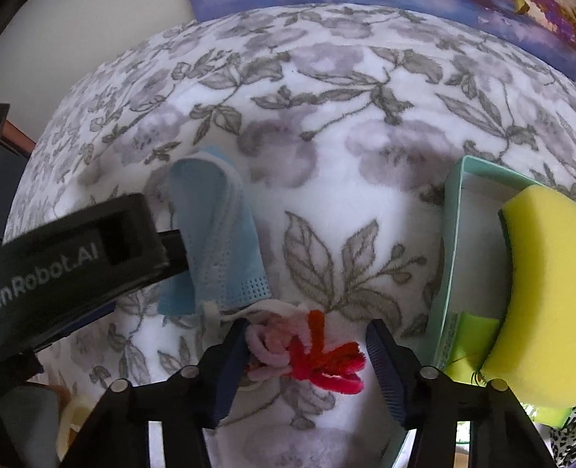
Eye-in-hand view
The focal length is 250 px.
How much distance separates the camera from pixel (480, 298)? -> 0.104 meters.
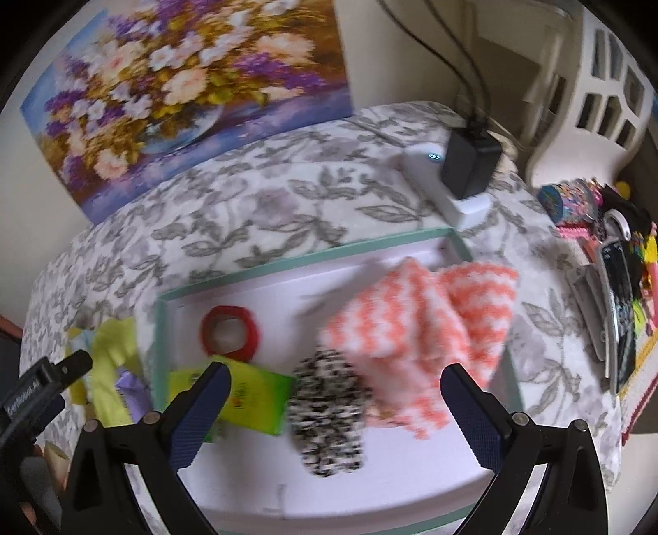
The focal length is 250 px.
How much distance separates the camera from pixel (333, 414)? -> 0.157 meters.
